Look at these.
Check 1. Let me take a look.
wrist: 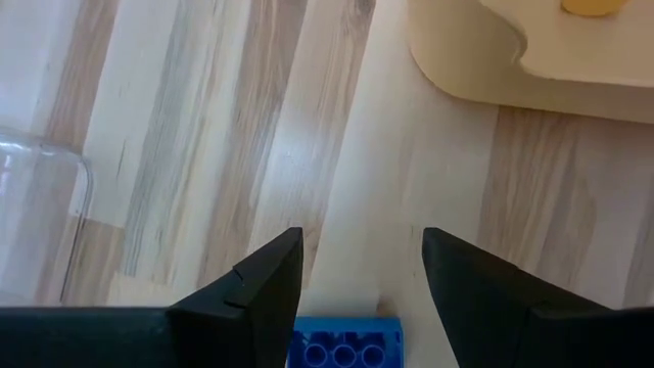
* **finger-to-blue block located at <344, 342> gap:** 10.4 cm
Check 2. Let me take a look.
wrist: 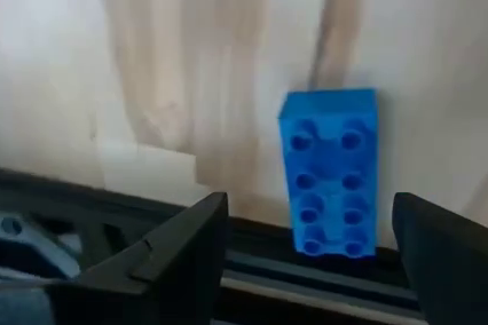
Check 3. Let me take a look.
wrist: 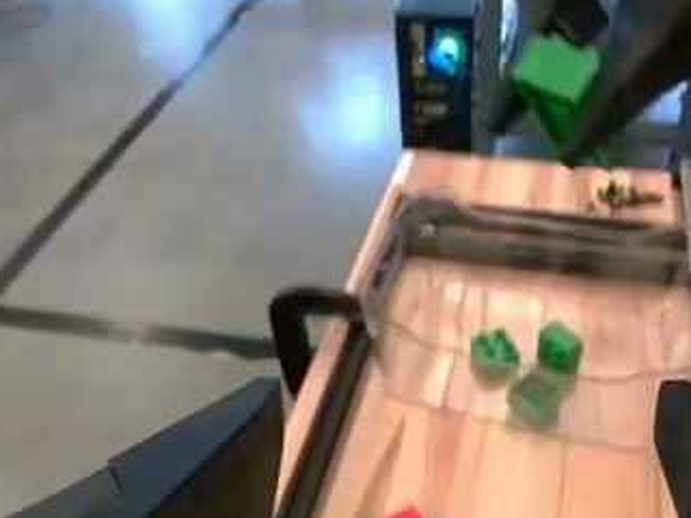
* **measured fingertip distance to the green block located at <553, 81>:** 19.1 cm
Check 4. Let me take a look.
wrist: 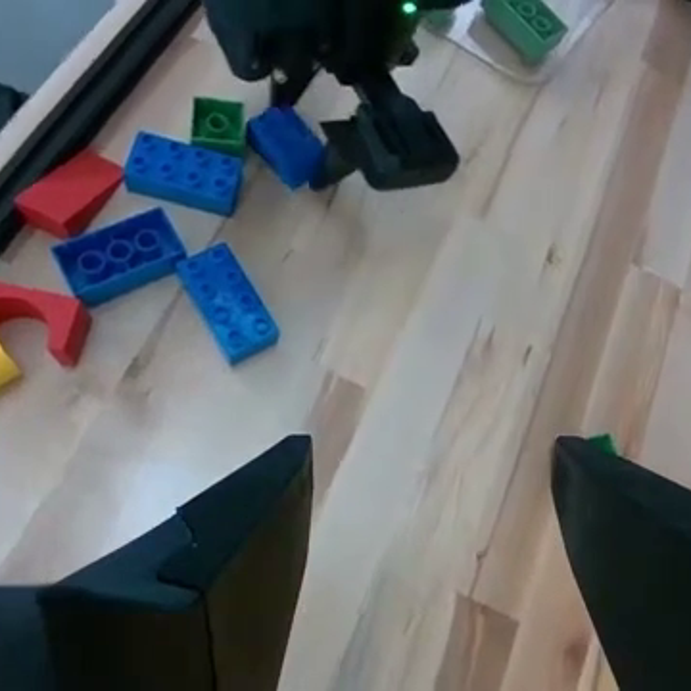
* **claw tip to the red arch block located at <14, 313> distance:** 30.7 cm
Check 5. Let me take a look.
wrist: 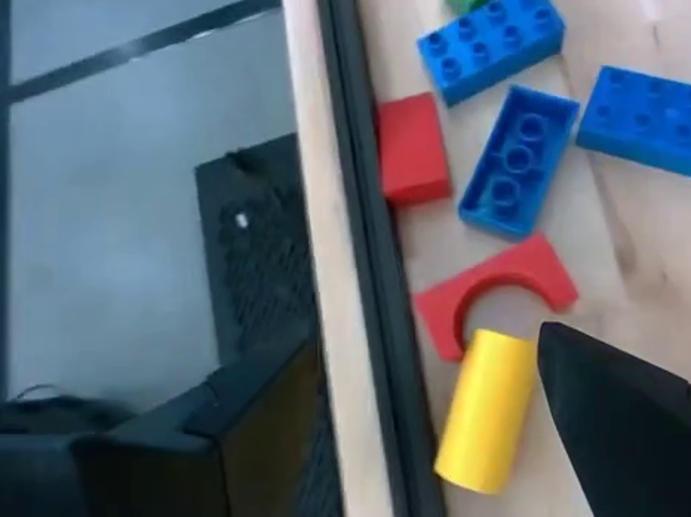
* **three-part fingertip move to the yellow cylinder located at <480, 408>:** 2.7 cm right / 6.5 cm down / 5.9 cm forward
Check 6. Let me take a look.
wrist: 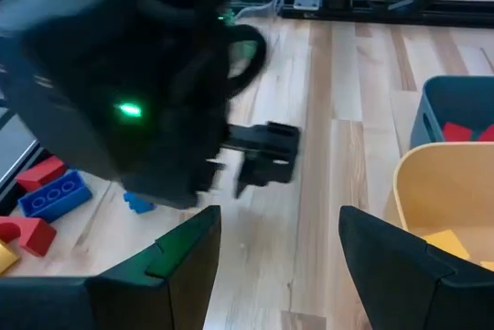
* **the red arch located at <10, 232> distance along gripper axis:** 16.5 cm
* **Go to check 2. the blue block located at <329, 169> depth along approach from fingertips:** 2.2 cm
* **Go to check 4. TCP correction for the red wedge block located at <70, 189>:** 18.6 cm left / 2.2 cm up
